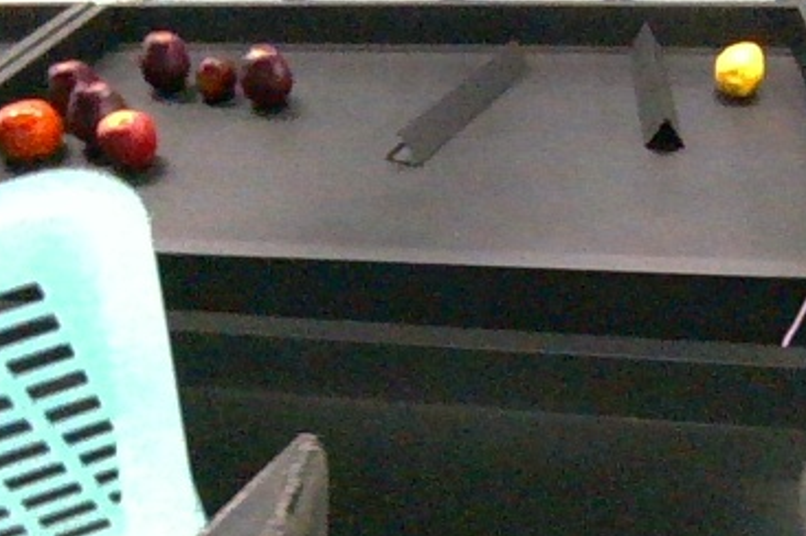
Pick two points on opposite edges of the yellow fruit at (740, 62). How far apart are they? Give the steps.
True size ≈ 7.8 cm
Edge pixels: (740, 42), (740, 97)
Size in the image = 97 - 42 = 55 px
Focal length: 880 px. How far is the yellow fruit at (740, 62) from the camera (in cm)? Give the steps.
Distance from the camera = focal length * true size / size in the image = 880 * 7.8 / 55 = 124.8 cm
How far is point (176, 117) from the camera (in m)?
1.25
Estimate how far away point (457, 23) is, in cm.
139.5
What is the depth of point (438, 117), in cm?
116.8
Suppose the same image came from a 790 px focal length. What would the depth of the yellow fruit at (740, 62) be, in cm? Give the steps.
Distance from the camera = focal length * true size / size in the image = 790 * 7.8 / 55 = 112.0 cm
